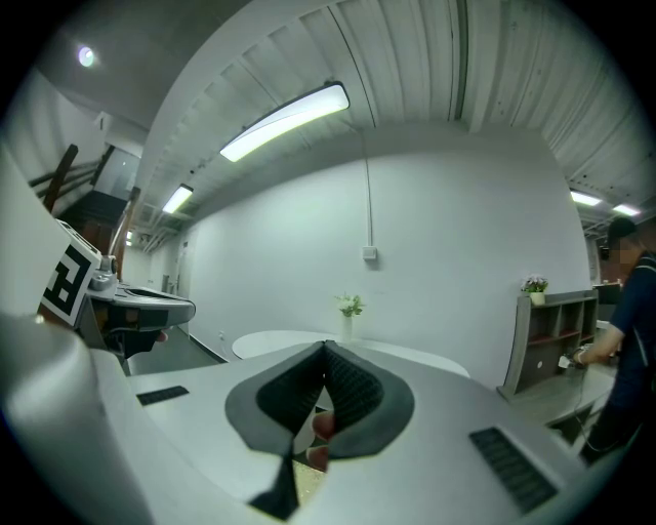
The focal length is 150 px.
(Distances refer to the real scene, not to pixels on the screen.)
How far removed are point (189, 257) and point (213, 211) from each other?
105.3cm

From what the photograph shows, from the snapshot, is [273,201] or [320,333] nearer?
[320,333]

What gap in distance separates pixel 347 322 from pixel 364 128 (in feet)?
5.223

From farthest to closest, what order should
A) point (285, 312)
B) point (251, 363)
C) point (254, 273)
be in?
point (254, 273)
point (285, 312)
point (251, 363)

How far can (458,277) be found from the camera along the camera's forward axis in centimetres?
76.0

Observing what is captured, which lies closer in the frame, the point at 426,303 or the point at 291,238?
the point at 426,303

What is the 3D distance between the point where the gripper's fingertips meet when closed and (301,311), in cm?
111.4

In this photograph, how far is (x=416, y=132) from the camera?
36.88 inches

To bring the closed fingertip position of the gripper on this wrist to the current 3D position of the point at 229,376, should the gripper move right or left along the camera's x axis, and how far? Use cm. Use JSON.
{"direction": "left", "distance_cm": 4.2}

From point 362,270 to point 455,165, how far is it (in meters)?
1.024

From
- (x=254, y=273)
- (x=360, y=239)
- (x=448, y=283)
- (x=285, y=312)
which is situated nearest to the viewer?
(x=448, y=283)

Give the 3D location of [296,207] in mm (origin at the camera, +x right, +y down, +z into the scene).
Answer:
(-283, -500, 1303)

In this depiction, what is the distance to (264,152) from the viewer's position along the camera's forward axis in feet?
4.583

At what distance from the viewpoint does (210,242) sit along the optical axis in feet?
6.240

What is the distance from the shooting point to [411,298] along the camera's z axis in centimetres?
86.3

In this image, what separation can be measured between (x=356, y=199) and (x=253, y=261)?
1107mm

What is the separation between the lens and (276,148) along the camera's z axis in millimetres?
1350

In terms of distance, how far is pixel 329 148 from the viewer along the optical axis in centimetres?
125.0

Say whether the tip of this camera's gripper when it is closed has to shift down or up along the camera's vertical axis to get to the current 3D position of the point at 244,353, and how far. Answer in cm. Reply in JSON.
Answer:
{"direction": "down", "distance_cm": 37.2}

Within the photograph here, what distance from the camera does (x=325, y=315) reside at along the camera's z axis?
107.6 centimetres

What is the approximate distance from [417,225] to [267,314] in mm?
1381

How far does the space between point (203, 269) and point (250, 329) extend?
1340 mm

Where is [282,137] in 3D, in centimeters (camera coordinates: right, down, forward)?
(-45.2, -123.1, 122.8)

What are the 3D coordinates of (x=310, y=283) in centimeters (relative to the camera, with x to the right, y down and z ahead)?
(-14.2, 14.4, 115.6)

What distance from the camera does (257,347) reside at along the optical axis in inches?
28.65

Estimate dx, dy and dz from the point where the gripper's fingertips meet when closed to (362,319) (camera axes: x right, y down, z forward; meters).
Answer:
(0.226, 0.307, 0.864)

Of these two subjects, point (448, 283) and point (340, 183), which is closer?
point (448, 283)
